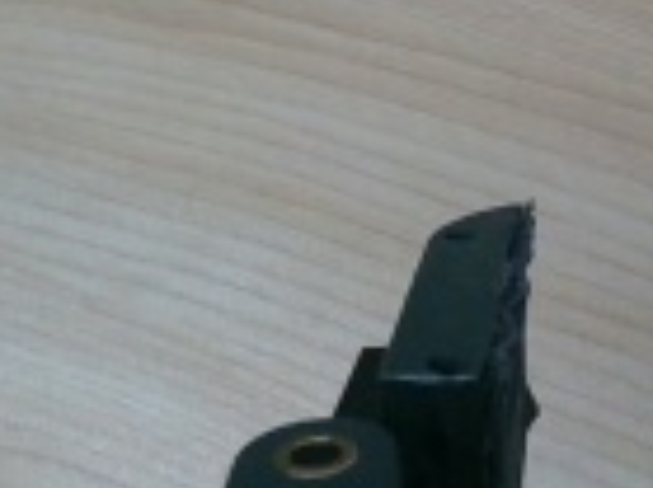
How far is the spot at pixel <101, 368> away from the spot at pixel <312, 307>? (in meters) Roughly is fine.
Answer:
I'd say 0.04 m.
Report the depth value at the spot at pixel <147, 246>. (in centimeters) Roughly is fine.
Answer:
20 cm.
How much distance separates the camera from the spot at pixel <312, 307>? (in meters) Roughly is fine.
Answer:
Depth: 0.19 m.
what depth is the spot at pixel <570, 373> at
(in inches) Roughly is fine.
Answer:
The spot at pixel <570, 373> sits about 7 in away.
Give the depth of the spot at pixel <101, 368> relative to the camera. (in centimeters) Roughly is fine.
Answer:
19 cm or so.
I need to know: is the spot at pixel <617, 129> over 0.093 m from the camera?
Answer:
Yes.
